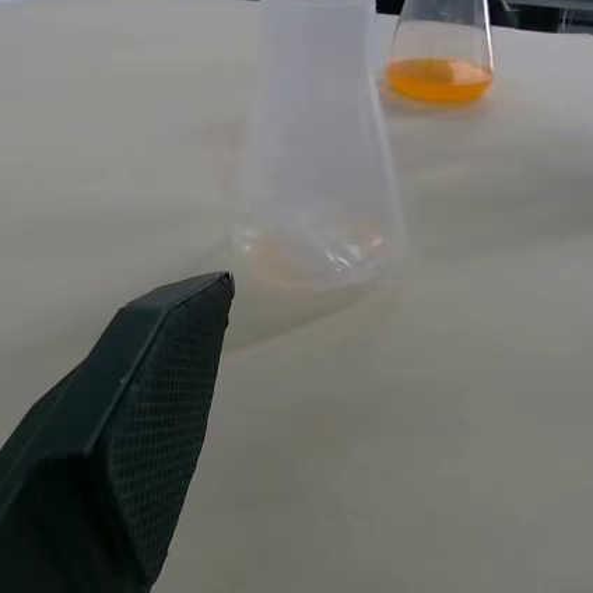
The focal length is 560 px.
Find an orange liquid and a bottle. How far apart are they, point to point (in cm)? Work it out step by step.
Orange liquid: pixel (441, 81), depth ≈ 43.7 cm
Bottle: pixel (441, 51), depth ≈ 42.3 cm
Gap in the image plane ≈ 2.0 cm
Depth gap = 43.7 - 42.3 = 1.4 cm
Straight-line distance = √(gap in the image plane² + depth gap²) = √(2.0² + 1.4²) = 2.4 cm
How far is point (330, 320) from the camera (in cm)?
23.5
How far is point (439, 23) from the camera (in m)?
0.412
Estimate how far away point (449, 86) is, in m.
0.438
